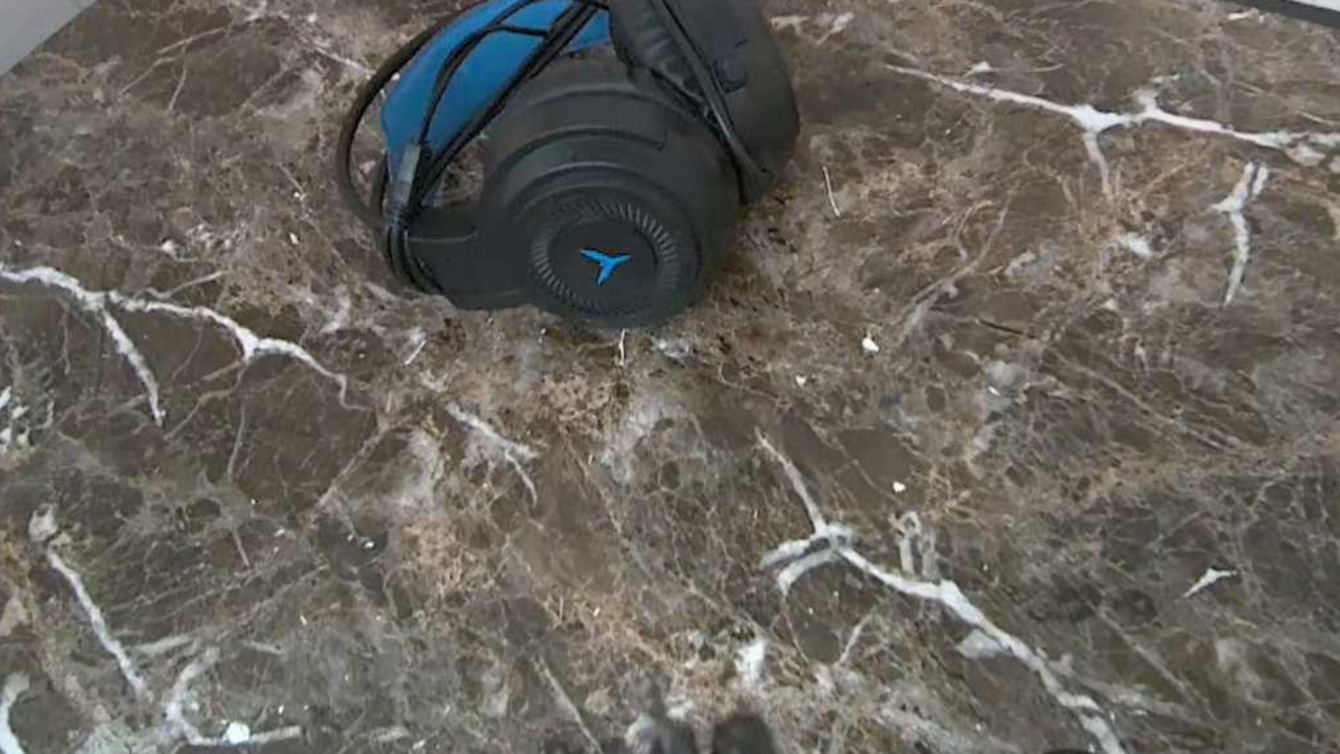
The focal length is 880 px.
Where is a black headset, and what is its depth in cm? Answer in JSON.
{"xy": [588, 173], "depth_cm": 30.7}
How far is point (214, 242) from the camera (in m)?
0.443
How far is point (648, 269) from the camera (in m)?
0.330
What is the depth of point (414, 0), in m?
0.530
